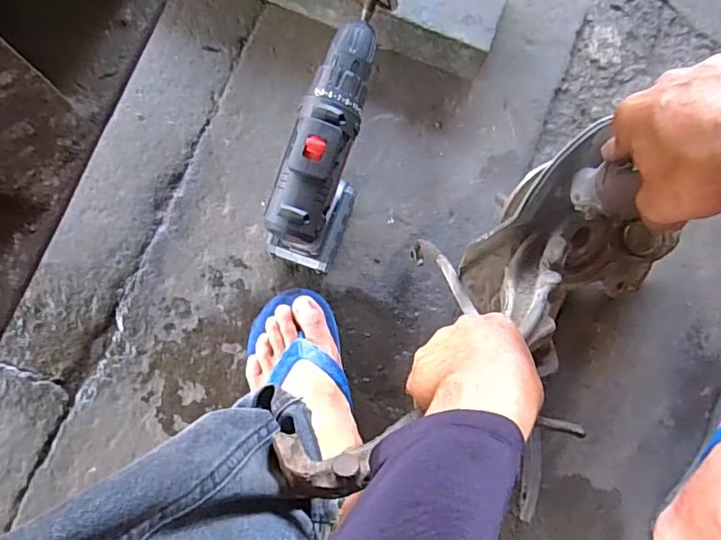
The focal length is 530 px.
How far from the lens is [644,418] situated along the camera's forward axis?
0.609 m

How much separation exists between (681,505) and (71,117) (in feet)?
2.097

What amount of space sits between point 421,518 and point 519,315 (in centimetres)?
26.4

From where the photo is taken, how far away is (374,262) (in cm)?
62.0

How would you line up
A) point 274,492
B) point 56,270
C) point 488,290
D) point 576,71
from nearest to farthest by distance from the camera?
point 274,492 < point 488,290 < point 56,270 < point 576,71

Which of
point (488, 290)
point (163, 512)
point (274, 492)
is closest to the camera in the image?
point (163, 512)

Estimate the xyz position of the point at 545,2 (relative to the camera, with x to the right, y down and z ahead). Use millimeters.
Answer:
(241, -348, 683)

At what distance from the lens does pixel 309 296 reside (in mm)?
577

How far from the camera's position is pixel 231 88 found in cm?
63.8

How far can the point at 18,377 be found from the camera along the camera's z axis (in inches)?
22.89

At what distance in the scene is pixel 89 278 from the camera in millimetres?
598

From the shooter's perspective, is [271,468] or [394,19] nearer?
[271,468]

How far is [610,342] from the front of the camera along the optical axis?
614 millimetres

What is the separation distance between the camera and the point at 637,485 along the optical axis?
595mm

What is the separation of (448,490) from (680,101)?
0.228 meters

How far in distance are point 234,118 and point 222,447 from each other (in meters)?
0.430

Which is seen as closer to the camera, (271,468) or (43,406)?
(271,468)

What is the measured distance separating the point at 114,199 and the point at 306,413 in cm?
36.1

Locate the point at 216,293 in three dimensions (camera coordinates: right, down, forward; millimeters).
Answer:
(-162, 27, 602)

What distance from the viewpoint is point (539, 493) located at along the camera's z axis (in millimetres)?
577

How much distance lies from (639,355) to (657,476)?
0.453ft

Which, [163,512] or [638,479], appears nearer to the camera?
[163,512]

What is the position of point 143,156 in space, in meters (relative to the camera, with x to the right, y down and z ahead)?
(-0.249, -0.130, 0.616)
